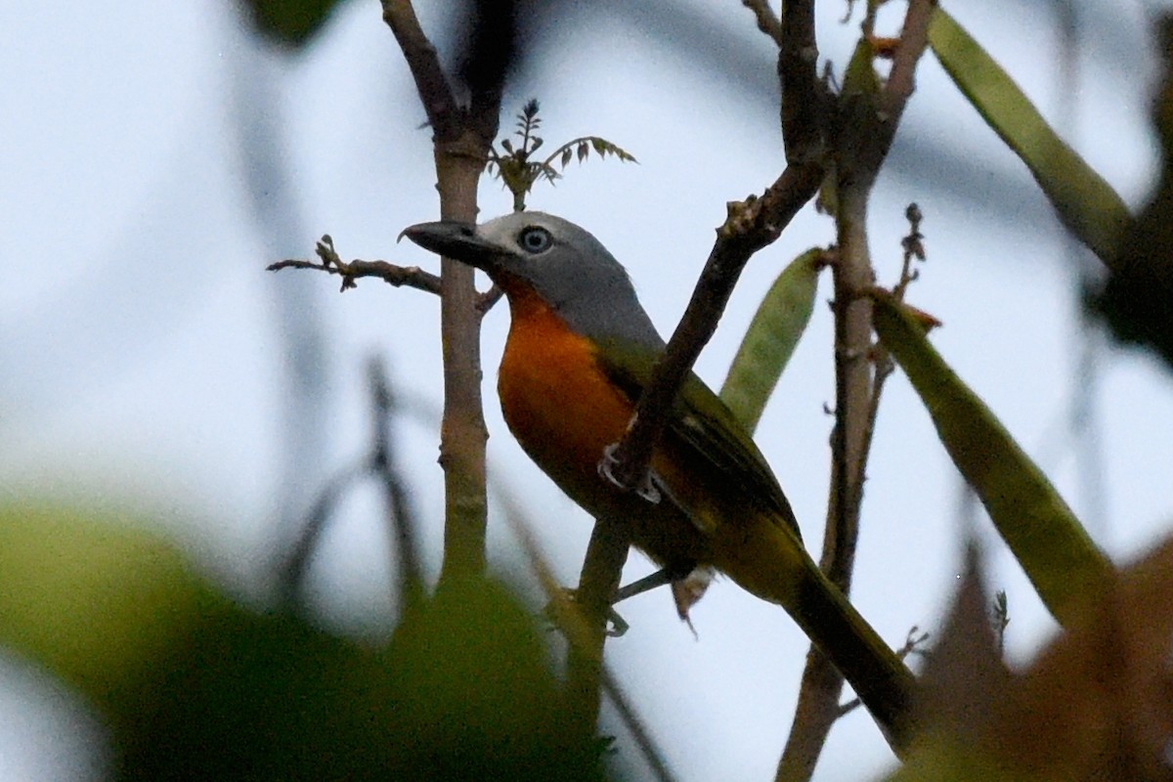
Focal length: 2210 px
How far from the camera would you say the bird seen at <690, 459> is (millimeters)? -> 575
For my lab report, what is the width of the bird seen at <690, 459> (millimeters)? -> 45
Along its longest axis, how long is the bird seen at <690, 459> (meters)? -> 0.180
